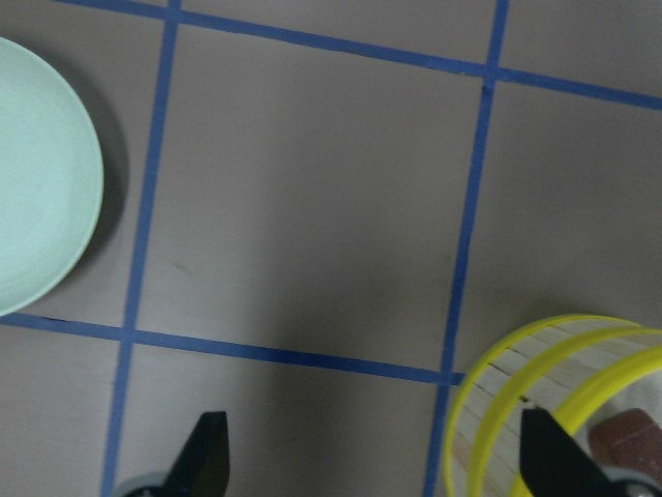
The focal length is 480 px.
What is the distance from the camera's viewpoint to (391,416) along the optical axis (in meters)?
0.37

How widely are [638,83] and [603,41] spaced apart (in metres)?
0.04

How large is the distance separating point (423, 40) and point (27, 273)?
13.49 inches

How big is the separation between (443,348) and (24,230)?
325 millimetres

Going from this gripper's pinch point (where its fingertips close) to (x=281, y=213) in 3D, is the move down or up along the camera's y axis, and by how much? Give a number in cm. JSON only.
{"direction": "up", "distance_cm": 8.4}

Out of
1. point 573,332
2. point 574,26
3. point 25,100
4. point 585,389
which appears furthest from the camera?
point 574,26

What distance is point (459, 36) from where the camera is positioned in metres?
0.37

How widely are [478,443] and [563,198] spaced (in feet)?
0.66

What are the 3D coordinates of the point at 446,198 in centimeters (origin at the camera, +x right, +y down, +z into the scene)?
(8.6, -3.8, 37.2)

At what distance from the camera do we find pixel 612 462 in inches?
10.48

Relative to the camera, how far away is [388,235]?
14.55 inches

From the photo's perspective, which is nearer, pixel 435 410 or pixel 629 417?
pixel 629 417

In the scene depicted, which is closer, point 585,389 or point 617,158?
point 585,389

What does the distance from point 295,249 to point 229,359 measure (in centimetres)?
9.8

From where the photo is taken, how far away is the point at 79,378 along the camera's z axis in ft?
1.17

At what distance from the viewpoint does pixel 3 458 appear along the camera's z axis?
1.162 ft

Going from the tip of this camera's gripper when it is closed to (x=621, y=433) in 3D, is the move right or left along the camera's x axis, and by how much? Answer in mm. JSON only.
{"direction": "right", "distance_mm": 149}

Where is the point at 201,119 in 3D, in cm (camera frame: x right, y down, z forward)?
(-10.1, -9.6, 36.0)

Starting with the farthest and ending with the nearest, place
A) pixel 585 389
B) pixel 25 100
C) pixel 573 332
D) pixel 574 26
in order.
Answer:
pixel 574 26
pixel 25 100
pixel 573 332
pixel 585 389

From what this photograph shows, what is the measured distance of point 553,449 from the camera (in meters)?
0.12

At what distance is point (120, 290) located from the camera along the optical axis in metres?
0.36

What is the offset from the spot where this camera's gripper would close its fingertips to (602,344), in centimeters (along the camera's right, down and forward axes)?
(14.8, 0.0, 12.6)

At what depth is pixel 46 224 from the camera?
350 millimetres

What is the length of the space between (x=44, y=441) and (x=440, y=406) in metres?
0.30

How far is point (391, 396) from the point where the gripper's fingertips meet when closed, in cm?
21.9

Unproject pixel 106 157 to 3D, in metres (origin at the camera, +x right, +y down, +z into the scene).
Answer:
(-0.171, -0.067, 0.356)

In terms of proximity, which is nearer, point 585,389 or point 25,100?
point 585,389
